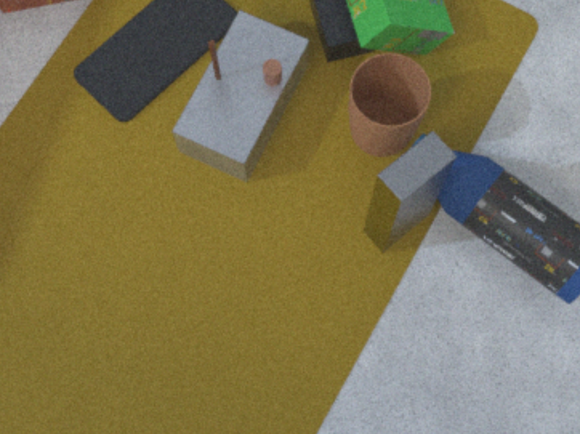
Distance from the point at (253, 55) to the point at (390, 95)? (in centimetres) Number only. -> 13.6
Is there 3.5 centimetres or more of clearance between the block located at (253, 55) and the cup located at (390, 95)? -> Yes.
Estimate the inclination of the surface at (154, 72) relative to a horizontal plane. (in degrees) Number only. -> 0
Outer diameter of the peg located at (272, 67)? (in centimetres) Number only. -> 1.7
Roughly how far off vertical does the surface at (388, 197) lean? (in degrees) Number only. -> 1
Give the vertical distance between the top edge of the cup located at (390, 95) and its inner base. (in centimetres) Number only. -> 8.0
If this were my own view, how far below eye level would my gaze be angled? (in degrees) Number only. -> 73
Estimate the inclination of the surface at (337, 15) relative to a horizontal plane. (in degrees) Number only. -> 0
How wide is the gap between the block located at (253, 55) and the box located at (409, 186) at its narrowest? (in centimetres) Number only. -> 11.7
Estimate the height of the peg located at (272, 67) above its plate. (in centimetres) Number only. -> 2.2
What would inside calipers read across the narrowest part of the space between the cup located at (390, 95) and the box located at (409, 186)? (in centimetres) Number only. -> 3.6
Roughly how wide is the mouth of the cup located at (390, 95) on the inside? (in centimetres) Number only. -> 6.7
